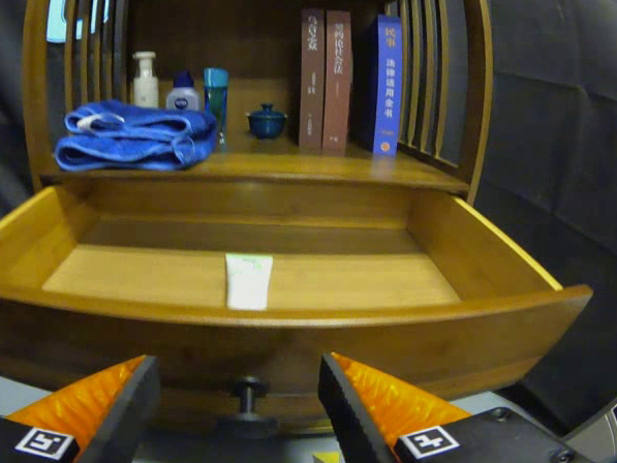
Say whether the spot at (197,254) is located less than 0.3 meters from the camera that shot this. Reply YES or NO.

NO.

Compute the depth of the spot at (50,244) in camera coordinates.

Roughly 0.319 meters.

The spot at (403,291) vs the spot at (112,209), which is nearer the lens?

The spot at (403,291).

Please report the distance between the lens and the spot at (422,427).

Roughly 0.082 meters.

What's the z-distance of the spot at (425,36) from the camera?

Roughly 0.434 meters.

what's the real distance the spot at (171,73) to the spot at (197,254)

Roughly 0.462 meters.

